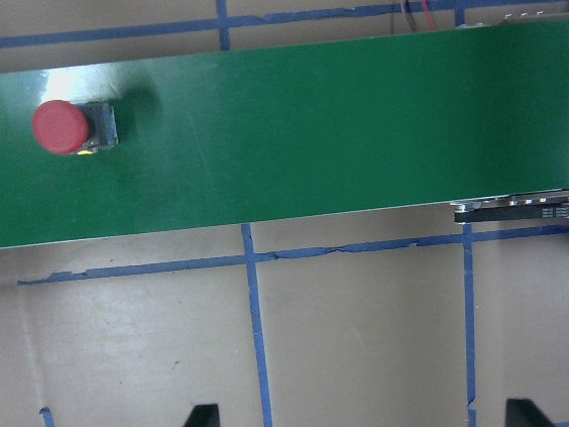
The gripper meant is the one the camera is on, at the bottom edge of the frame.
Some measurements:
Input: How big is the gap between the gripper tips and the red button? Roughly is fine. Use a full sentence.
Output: The distance from the fingertips to the red button is 13 inches.
